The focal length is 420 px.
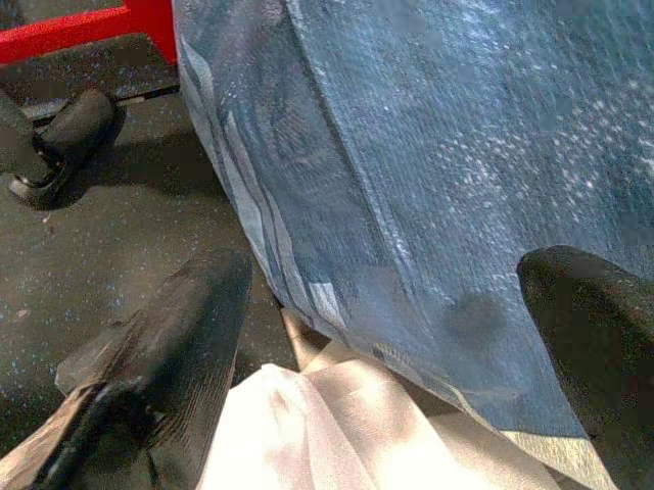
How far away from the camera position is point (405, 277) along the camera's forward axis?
0.572 feet

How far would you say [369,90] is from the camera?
0.141 metres

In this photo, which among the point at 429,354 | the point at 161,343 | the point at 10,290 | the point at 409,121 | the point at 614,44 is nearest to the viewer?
the point at 161,343

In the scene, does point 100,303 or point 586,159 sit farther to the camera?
point 100,303

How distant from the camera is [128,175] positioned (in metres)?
0.630

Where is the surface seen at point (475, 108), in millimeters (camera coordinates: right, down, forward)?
(43, -38, 118)

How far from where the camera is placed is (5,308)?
0.613 metres

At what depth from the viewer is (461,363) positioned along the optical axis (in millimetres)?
179

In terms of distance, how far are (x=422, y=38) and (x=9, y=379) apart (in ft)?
2.459

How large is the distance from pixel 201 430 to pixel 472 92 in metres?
0.108

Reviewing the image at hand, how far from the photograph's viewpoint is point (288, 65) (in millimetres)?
178

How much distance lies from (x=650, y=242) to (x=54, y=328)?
724 mm

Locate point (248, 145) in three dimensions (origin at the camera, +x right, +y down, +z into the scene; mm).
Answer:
(-50, -61, 263)

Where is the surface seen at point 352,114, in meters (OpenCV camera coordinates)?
(0.009, -0.046, 0.152)

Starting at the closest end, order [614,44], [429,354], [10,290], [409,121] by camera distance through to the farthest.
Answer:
[614,44] → [409,121] → [429,354] → [10,290]

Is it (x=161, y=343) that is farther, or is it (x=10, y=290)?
(x=10, y=290)

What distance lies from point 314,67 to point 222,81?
0.461 ft

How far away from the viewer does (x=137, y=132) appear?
0.632 meters

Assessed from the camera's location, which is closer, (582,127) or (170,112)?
(582,127)

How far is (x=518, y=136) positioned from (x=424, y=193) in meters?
0.039

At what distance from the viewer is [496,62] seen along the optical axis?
108 mm

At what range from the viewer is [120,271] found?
2.061 feet

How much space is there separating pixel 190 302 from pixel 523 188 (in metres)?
0.098
